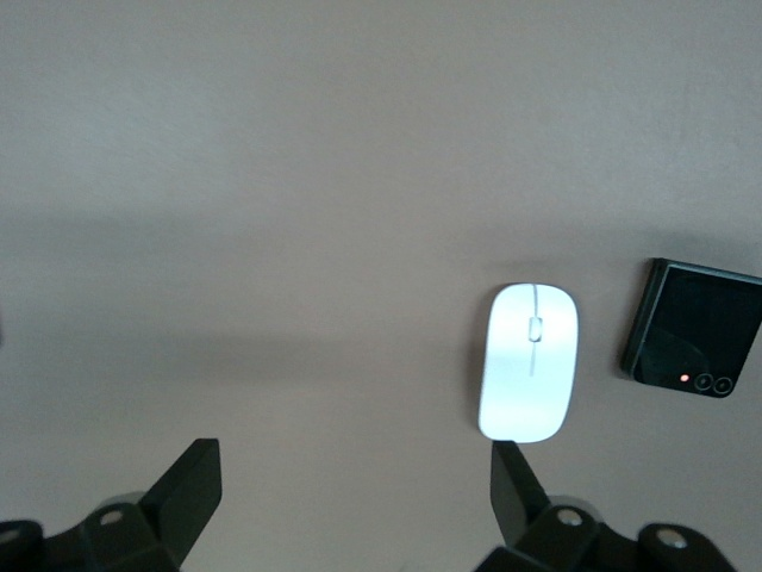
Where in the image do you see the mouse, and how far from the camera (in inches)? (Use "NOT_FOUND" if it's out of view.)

(530, 379), 11.6in

